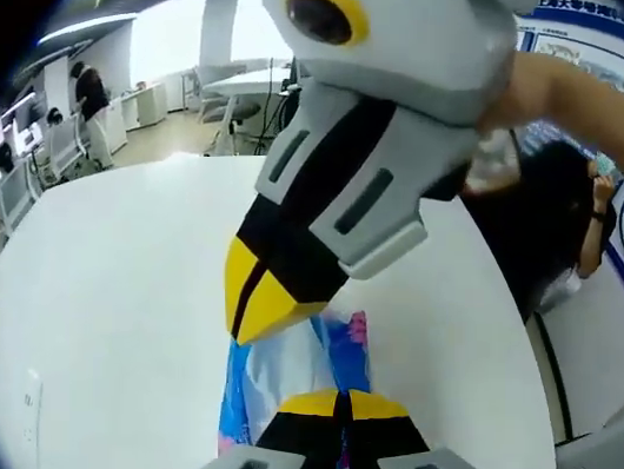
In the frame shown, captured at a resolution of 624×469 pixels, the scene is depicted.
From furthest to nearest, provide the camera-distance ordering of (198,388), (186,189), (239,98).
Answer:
(239,98) > (186,189) > (198,388)

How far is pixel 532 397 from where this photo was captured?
0.133 meters

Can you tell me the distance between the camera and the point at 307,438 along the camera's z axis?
0.059 m

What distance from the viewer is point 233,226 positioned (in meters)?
0.291

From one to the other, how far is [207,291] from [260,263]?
151 millimetres

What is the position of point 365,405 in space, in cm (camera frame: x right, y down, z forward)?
(2.0, 6.7, 7.9)

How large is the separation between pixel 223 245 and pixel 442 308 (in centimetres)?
24.4

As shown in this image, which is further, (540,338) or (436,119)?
(540,338)

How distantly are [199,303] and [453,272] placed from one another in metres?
0.279

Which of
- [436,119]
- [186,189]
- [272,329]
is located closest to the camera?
[436,119]

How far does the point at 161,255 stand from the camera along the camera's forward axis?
252mm

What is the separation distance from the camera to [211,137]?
2506 millimetres

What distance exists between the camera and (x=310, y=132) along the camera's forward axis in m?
0.097

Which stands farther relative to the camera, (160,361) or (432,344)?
(432,344)

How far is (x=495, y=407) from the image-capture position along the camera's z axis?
0.135 m

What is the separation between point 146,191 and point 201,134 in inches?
106.33

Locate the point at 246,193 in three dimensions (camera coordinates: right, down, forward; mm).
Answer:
(-94, -60, 345)

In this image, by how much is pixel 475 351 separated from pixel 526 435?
113 millimetres

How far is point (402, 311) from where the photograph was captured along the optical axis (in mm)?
215

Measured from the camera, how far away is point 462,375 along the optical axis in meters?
0.163

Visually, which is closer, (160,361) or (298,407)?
(298,407)

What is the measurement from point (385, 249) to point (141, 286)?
0.838 feet

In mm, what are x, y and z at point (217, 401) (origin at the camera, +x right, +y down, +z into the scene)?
(-77, 119, 146)
